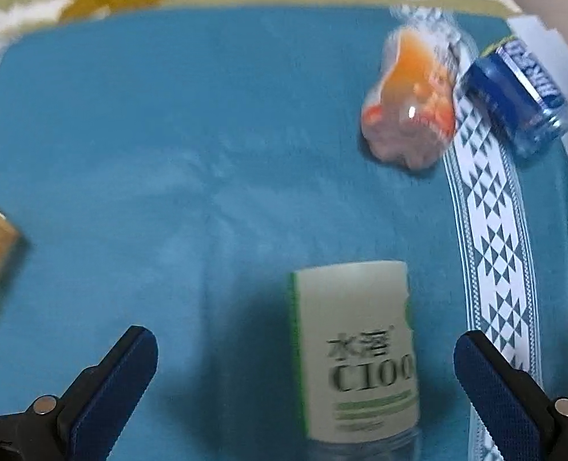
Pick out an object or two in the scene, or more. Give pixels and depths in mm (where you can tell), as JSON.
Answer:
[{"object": "blue cloth", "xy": [150, 154], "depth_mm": 220}, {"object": "clear green-and-white cup", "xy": [356, 366]}]

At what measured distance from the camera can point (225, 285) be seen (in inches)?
8.09

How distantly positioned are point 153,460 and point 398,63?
0.292 metres

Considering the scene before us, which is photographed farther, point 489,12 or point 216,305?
point 489,12

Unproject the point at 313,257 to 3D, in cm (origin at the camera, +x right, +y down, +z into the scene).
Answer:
(1.8, 1.6, 21.4)

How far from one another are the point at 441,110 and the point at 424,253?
0.094 meters

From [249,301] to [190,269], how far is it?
4.0 centimetres

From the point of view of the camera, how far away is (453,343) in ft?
0.680

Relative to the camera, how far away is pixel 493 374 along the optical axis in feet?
0.256

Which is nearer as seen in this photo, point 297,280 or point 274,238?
point 297,280

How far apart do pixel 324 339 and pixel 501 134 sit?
23.1 cm

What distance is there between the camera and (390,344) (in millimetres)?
148

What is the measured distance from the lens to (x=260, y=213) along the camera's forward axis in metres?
0.217

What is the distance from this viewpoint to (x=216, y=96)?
234mm

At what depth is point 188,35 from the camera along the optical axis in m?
0.246

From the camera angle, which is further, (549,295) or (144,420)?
(549,295)

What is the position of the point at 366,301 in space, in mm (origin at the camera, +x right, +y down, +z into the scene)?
(36, 31, 150)

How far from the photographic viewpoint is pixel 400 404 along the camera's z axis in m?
0.141
